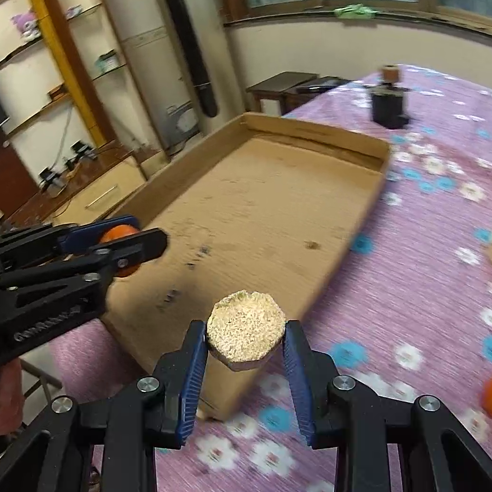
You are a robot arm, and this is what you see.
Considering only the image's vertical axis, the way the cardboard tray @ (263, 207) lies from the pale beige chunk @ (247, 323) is up.
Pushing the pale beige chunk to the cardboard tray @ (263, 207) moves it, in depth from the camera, farther
